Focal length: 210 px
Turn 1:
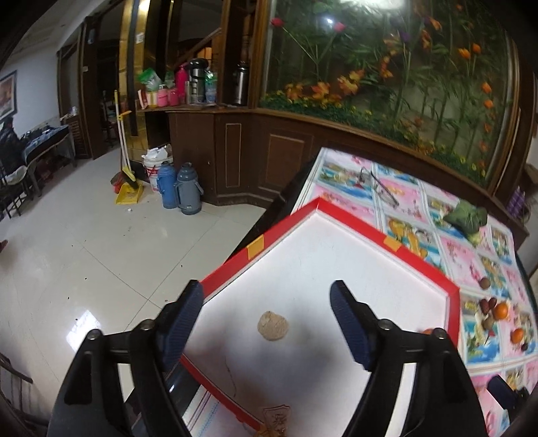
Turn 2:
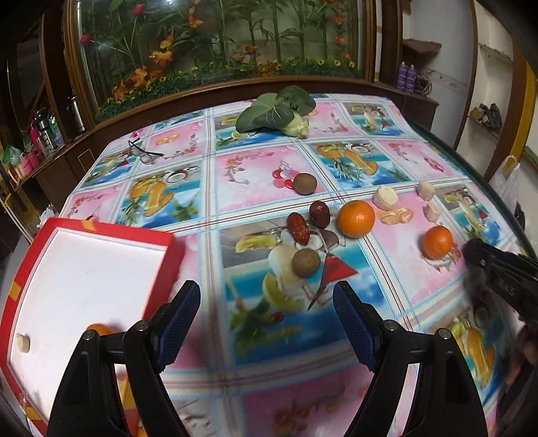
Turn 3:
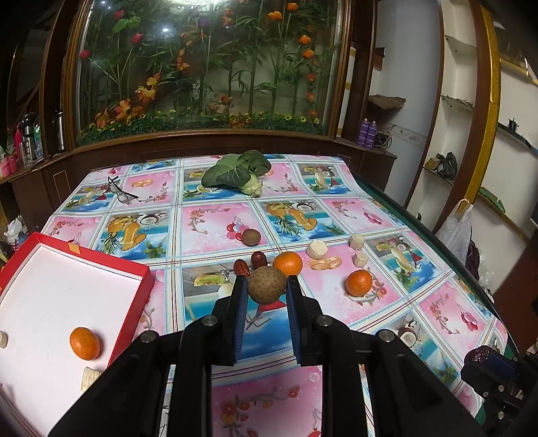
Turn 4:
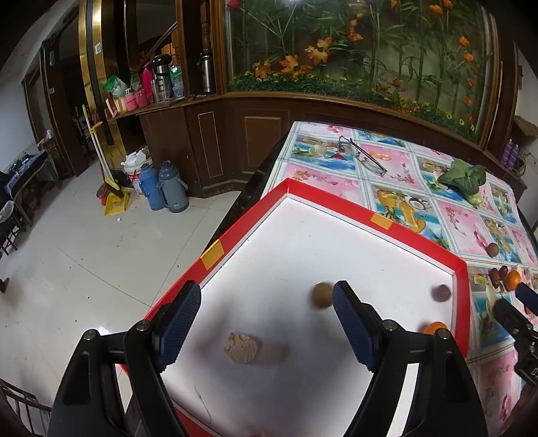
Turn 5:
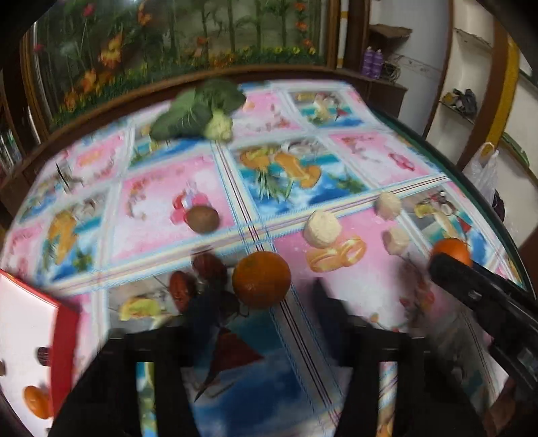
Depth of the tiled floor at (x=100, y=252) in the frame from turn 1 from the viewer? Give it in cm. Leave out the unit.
106.9

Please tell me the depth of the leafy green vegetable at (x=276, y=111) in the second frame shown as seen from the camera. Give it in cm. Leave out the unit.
29.1

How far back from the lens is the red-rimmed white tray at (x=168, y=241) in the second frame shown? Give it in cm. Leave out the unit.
15.6

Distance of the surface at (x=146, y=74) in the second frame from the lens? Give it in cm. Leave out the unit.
72.6

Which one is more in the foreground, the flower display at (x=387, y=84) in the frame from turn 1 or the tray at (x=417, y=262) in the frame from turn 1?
tray

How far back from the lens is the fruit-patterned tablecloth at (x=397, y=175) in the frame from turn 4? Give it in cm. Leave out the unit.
32.7

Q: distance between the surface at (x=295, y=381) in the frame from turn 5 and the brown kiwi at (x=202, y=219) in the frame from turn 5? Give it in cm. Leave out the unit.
12.4

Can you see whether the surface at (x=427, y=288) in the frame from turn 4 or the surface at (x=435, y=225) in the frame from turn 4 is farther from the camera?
surface at (x=435, y=225) in the frame from turn 4

